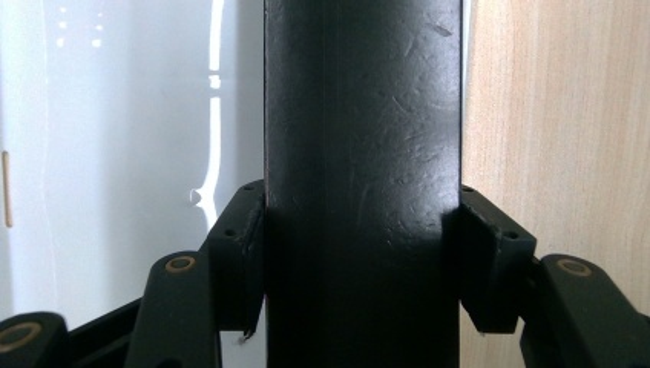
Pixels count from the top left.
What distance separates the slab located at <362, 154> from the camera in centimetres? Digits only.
8.0
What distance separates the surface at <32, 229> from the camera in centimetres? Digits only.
15.6
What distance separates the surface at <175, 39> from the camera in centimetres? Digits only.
14.4
